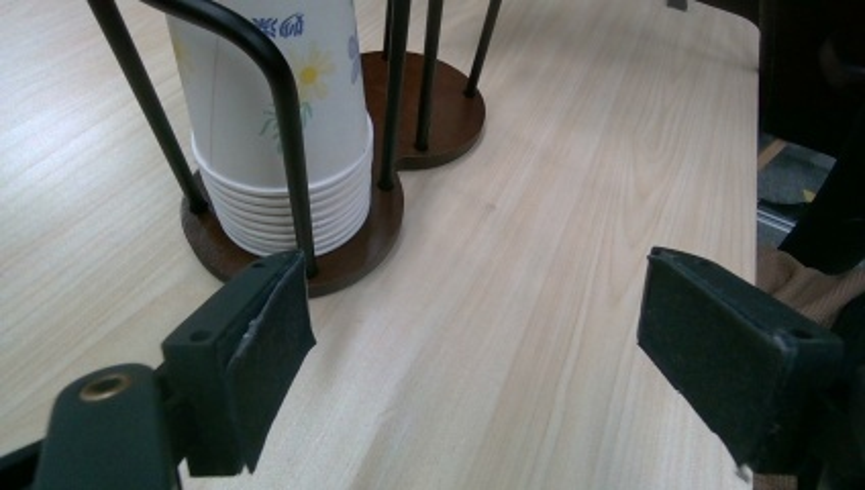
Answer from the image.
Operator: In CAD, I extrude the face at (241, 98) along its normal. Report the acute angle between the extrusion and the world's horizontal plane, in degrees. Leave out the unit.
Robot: 6
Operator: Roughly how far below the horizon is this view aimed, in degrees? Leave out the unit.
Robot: 53
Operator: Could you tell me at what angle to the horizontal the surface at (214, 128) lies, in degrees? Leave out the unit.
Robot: 82
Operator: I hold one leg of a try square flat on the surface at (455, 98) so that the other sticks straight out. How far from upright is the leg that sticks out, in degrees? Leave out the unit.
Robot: 2
